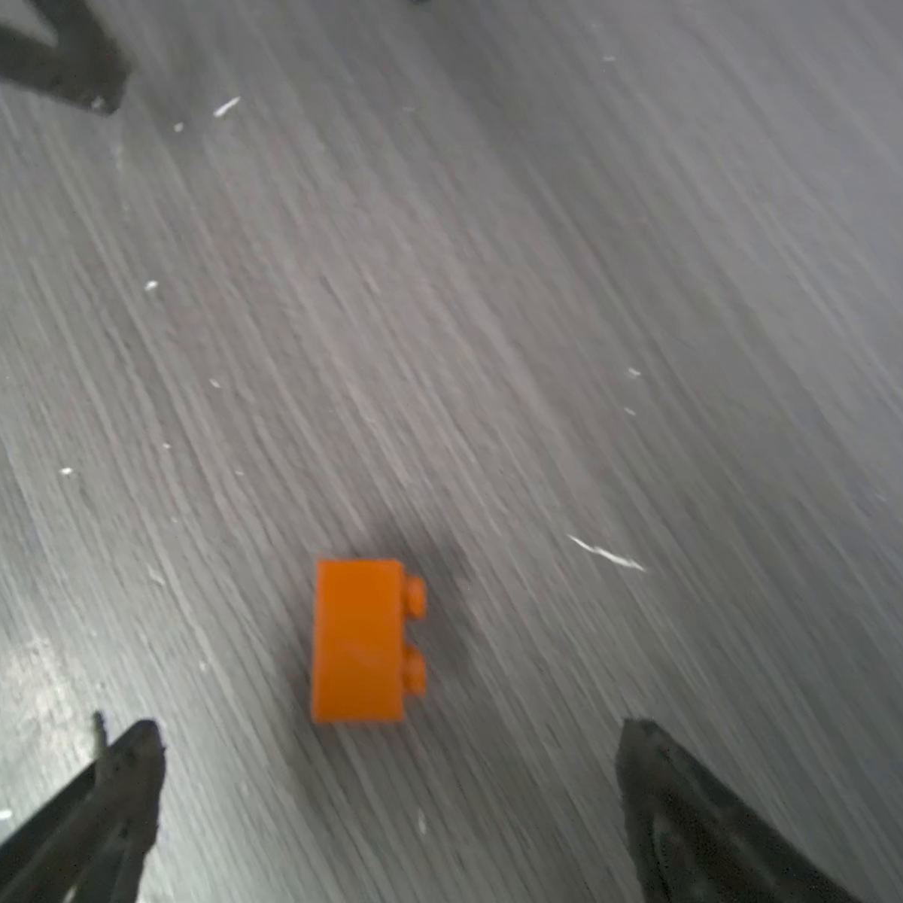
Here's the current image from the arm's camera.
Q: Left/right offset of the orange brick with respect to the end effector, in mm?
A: Roughly 12 millimeters left for the orange brick.
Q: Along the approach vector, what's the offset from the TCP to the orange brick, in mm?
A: Roughly 17 millimeters.
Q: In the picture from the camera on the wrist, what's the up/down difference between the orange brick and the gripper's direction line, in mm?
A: Nudge it 7 millimeters up.
